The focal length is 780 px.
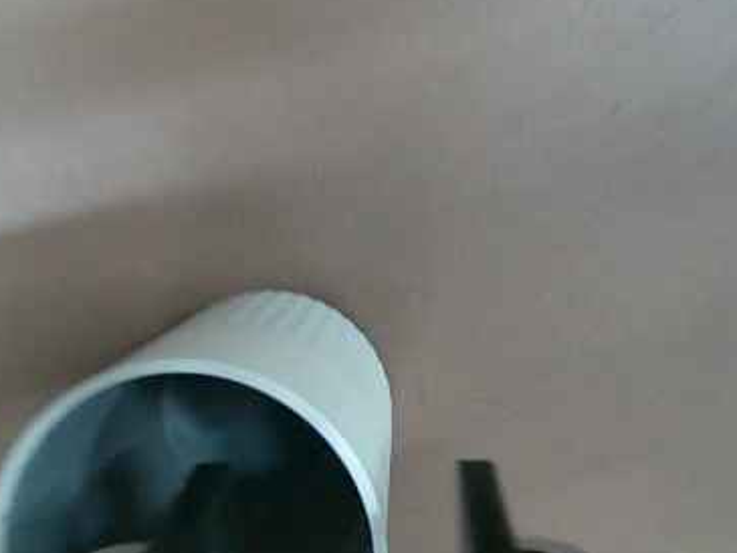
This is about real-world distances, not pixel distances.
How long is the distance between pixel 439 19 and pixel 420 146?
39 mm

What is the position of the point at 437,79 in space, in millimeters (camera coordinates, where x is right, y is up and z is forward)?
(21, 60, 232)

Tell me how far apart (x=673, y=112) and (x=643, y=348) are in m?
0.07

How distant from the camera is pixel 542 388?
0.24 m

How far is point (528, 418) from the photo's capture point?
245mm

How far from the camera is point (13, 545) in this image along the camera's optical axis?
0.16m

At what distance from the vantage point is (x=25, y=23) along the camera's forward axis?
0.806ft

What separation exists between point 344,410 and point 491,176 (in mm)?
98

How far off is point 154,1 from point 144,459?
13.7 cm

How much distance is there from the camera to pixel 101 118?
24.7 cm

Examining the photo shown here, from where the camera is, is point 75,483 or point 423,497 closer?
point 75,483

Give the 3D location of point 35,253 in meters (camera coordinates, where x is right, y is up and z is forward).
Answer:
(-0.108, 0.008, 0.257)

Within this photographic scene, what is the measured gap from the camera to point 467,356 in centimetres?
24.4

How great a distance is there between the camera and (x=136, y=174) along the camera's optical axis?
0.814ft

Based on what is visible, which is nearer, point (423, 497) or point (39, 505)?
point (39, 505)

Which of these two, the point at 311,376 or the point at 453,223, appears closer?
the point at 311,376

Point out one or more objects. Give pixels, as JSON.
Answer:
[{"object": "cup", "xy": [247, 394]}]

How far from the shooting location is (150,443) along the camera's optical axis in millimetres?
222
